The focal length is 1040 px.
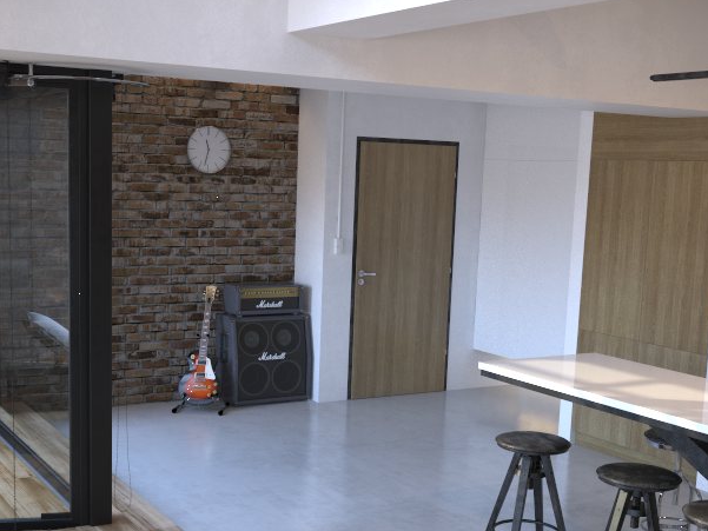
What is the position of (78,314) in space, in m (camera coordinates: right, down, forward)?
(-1.23, 0.22, 4.64)

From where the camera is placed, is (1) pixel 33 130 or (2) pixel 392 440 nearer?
(1) pixel 33 130

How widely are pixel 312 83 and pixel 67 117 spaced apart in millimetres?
1112

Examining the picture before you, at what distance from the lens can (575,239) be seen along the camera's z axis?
730 cm

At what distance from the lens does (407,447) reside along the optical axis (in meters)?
7.08

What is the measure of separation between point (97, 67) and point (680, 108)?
3.12m

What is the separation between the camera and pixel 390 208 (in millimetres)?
8545

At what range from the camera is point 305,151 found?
848 cm

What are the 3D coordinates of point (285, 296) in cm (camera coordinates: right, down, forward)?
(-54, 25, 831)

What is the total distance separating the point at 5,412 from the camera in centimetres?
462

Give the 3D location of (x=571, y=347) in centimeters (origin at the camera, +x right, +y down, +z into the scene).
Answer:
(153, 58, 733)

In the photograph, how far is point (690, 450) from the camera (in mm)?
4675

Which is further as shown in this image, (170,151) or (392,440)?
(170,151)

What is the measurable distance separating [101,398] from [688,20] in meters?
3.62

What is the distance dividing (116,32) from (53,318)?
1.33 meters

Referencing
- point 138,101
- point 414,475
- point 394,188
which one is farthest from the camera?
point 394,188

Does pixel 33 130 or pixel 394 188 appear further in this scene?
pixel 394 188

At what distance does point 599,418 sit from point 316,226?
2.70 metres

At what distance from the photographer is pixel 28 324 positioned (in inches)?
182

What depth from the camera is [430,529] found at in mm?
5454

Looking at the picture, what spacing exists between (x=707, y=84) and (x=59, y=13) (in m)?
3.55

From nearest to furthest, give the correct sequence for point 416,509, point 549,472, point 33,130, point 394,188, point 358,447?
point 33,130
point 549,472
point 416,509
point 358,447
point 394,188

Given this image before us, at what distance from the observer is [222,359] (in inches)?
324
